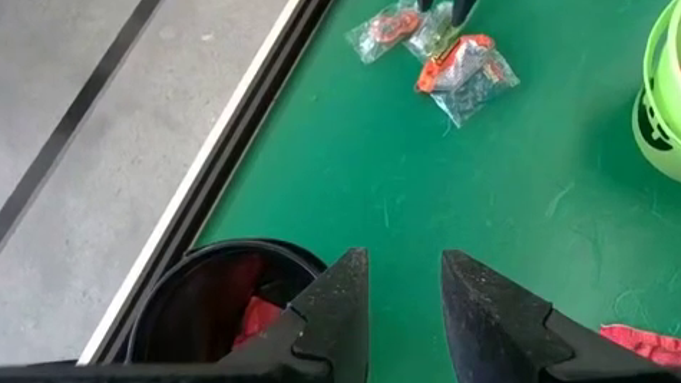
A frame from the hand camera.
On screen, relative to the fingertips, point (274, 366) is lower.
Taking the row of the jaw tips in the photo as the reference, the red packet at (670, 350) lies below it.
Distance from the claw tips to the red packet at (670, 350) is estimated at 32.6 cm.
